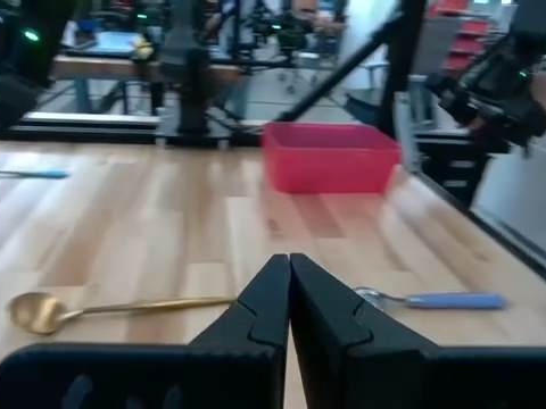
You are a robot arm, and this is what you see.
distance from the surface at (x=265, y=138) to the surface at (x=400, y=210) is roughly 21.3 centimeters
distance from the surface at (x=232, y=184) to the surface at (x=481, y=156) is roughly 53.0 centimeters
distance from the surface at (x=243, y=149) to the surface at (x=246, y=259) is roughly 33.4 centimeters
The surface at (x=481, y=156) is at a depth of 75.0 centimeters.
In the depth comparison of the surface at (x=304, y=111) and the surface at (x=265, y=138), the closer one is the surface at (x=265, y=138).
